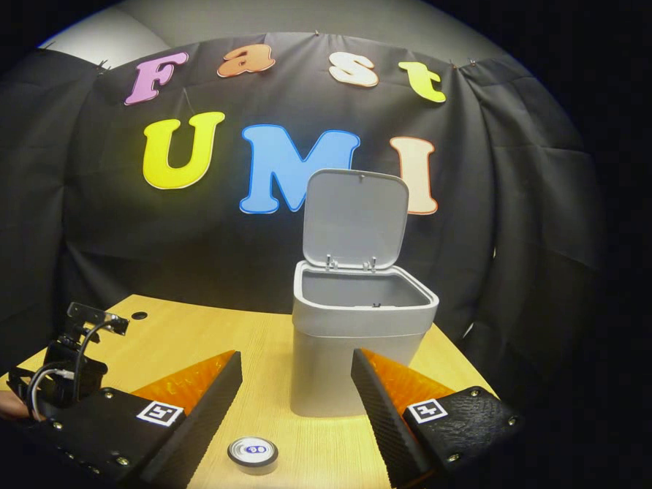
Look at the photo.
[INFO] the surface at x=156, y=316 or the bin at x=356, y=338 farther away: the surface at x=156, y=316
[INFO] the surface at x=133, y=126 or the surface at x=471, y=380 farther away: the surface at x=133, y=126
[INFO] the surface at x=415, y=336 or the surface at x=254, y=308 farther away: the surface at x=254, y=308
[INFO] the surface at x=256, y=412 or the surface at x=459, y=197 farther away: the surface at x=459, y=197
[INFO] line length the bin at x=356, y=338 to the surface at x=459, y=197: 743 mm
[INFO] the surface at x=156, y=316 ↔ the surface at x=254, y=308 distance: 321 mm
